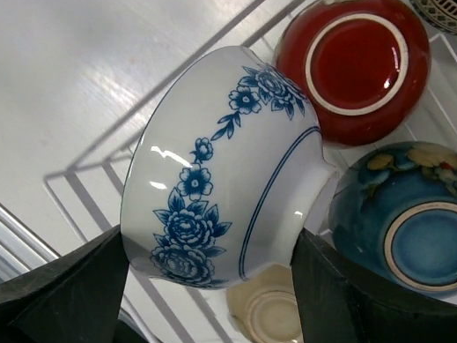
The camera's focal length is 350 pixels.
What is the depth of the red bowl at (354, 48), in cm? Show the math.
Physical span ≈ 9.5 cm
Edges: (318, 0), (400, 122)
Apparent span = √((400 - 318)² + (122 - 0)²) = 147 px
Distance = focal length × physical span / apparent span = 350 × 9.5 / 147 = 22.6 cm
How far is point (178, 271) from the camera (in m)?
0.13
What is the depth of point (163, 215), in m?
0.12
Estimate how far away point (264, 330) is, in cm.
27.0
